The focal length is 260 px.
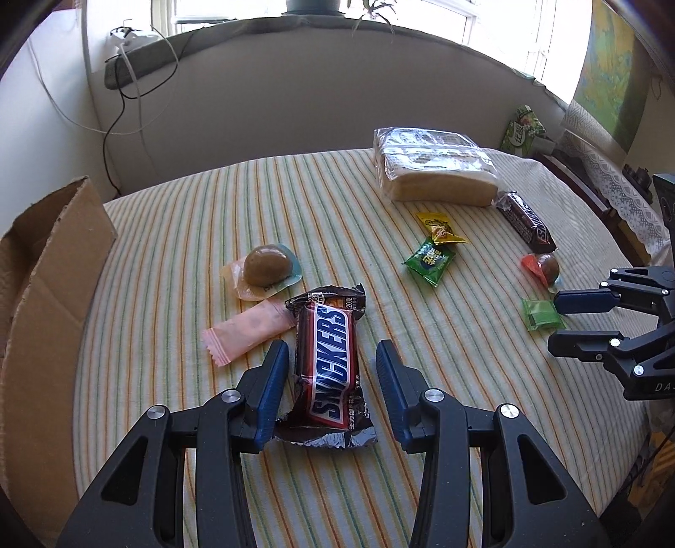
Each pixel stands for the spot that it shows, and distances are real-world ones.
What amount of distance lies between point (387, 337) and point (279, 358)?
5.8 cm

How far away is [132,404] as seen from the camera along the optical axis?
9.5 cm

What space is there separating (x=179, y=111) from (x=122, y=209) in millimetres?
343

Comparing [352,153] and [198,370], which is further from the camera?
[352,153]

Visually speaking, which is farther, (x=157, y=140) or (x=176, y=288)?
(x=157, y=140)

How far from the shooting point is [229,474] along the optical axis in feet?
0.149

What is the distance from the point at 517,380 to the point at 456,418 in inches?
3.47

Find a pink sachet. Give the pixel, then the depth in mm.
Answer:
(249, 331), 128 mm

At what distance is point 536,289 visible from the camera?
15.4cm

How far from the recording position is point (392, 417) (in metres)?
0.082

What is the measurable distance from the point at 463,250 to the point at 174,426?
199 mm

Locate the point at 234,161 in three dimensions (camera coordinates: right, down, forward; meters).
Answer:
(-0.221, -0.268, 0.511)

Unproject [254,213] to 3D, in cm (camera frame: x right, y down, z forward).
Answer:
(-5.9, -5.0, 18.5)

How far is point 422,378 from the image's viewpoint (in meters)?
0.087

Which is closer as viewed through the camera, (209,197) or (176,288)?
(176,288)

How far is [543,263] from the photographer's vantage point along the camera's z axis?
0.153 meters

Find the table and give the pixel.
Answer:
[169,261]

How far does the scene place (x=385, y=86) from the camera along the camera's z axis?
0.475 m

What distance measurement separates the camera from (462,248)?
0.582 feet
